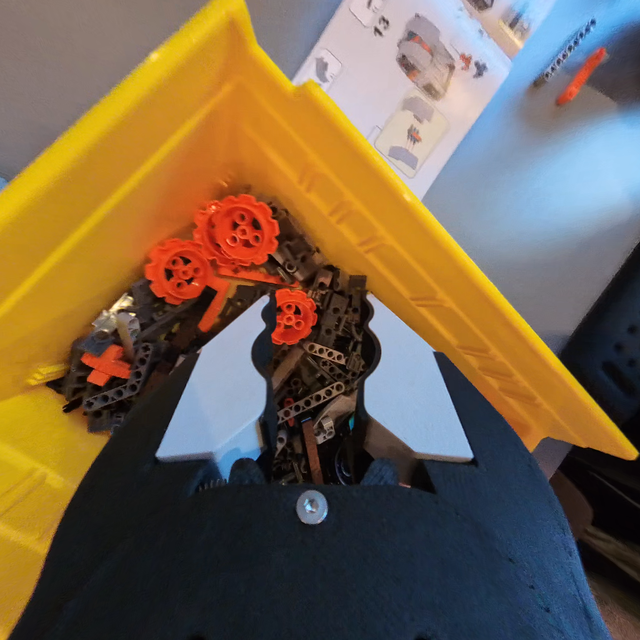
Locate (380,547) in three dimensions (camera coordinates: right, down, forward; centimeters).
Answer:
(1.0, 3.8, 4.5)

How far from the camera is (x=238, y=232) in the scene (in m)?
0.157

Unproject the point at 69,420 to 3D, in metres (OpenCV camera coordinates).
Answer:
(-0.148, 0.060, 0.159)

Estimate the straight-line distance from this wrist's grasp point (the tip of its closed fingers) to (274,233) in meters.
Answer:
0.045

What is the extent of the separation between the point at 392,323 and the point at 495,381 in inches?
4.74

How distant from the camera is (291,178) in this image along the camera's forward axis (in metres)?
0.145

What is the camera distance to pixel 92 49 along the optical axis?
16.2 centimetres

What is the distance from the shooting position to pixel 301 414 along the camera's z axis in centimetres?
18.7

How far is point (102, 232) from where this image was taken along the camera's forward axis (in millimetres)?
113

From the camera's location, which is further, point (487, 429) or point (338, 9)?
point (338, 9)

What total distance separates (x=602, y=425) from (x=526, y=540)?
14.3 cm

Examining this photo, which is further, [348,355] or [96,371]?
[348,355]

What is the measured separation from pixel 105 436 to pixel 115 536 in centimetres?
15.5

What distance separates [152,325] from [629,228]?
429mm

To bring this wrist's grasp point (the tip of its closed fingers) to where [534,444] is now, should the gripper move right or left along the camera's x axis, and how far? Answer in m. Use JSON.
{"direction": "right", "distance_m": 0.157}

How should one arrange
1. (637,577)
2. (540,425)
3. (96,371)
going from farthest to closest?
1. (637,577)
2. (540,425)
3. (96,371)

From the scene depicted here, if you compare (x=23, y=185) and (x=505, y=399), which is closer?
(x=23, y=185)

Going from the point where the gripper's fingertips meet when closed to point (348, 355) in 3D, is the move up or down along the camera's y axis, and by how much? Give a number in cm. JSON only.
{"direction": "down", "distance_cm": 4.0}

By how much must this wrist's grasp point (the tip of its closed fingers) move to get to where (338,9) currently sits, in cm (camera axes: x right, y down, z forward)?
(1.3, -20.5, 3.7)

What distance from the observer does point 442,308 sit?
0.151 metres

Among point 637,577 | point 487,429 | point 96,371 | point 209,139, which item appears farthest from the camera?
point 637,577

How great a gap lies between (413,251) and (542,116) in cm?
23.2

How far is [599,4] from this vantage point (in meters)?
0.235

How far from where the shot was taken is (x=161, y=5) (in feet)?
0.550

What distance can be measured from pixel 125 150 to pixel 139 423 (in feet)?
0.305

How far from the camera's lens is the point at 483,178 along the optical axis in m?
0.226

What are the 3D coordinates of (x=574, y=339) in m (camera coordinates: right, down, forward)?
(0.243, 0.019, 0.256)
